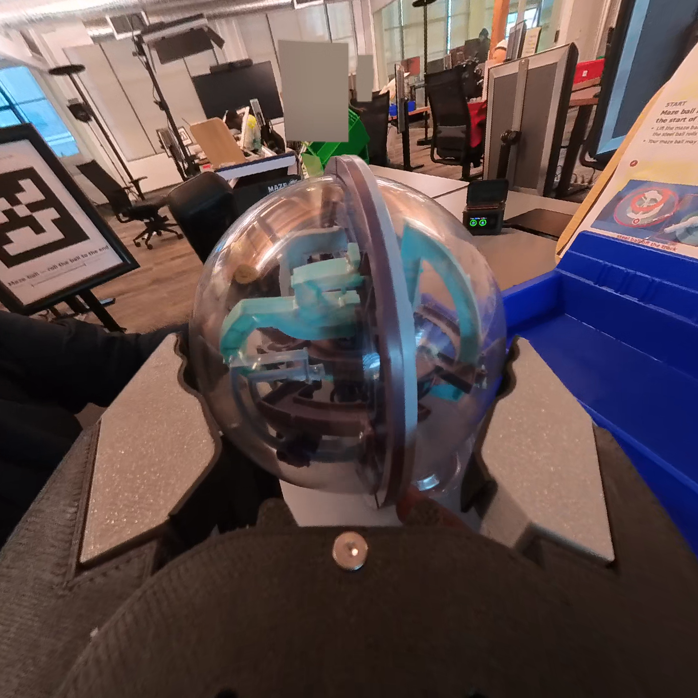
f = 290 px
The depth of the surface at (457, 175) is 368cm.
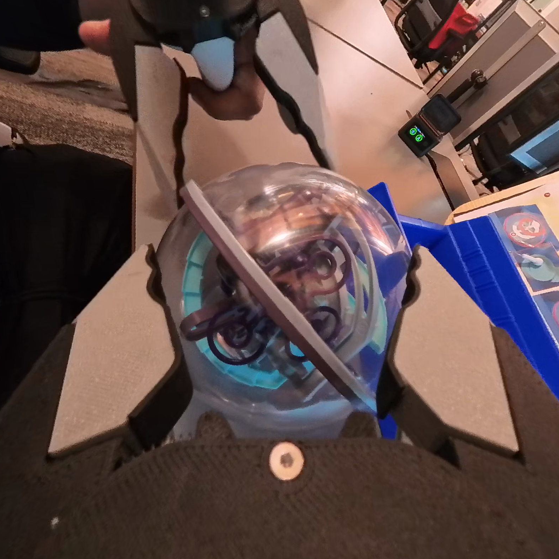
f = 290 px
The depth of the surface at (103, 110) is 112cm.
